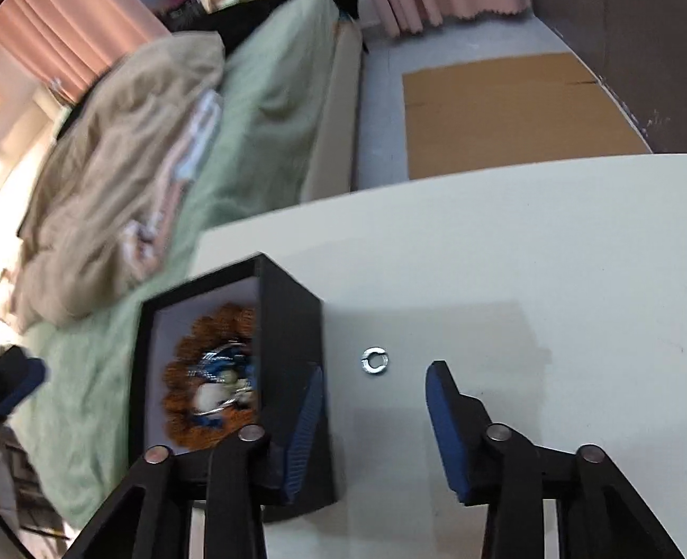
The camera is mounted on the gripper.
Along the viewing direction, how far away is the spot at x=622, y=144?
1: 40.1 inches
2: 11.5 inches
3: 21.5 inches
3

Depth of the spot at x=229, y=55 from the viewer?
1: 25.0 inches
2: 60.8 inches
3: 16.1 inches
4: 39.0 inches
1

Estimate how far the spot at x=200, y=405 lies from the spot at x=622, y=144 in the physical scene.
1: 37.9 inches
2: 20.8 inches
1

How far does the spot at x=326, y=222 sit from the spot at x=464, y=425?
1: 3.0 inches
2: 0.6 inches
3: 1.4 inches
4: 6.4 inches
4

What is the distance between the camera and the spot at x=326, y=222?
1: 8.4 inches
2: 11.9 inches
1

Is the distance from the camera to the spot at x=185, y=508 greater than the distance to the spot at x=615, y=422?
1: No
2: Yes
1

camera to the spot at x=200, y=405 distance pls
1: 5.8 inches
2: 14.5 inches
3: 3.7 inches
4: 9.1 inches
1

What distance is the spot at x=464, y=425 from the camera at?
1: 1.0 inches
2: 5.4 inches
3: 1.7 inches
4: 3.0 inches
4

